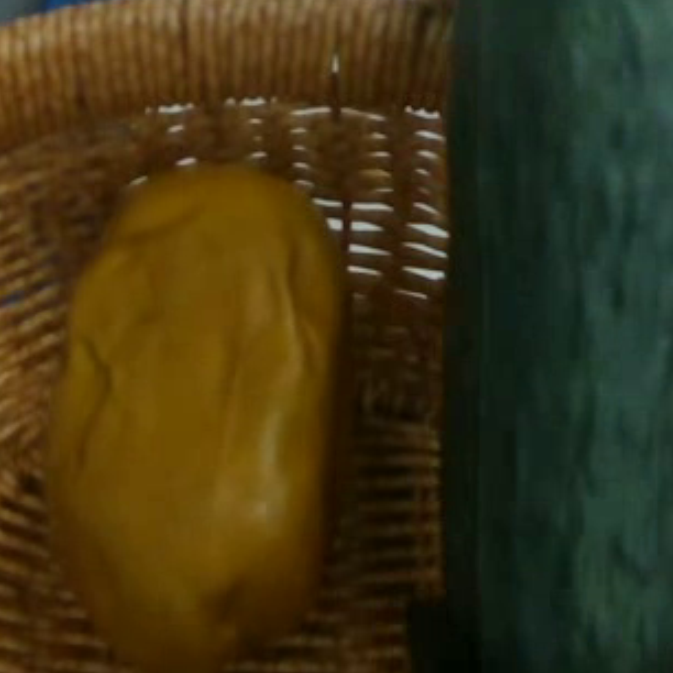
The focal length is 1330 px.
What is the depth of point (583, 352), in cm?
14.7
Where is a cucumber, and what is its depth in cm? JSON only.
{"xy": [586, 344], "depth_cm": 14.7}
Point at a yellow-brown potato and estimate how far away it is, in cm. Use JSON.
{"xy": [199, 410], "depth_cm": 21.6}
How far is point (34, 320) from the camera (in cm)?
27.5
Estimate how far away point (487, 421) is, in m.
0.153
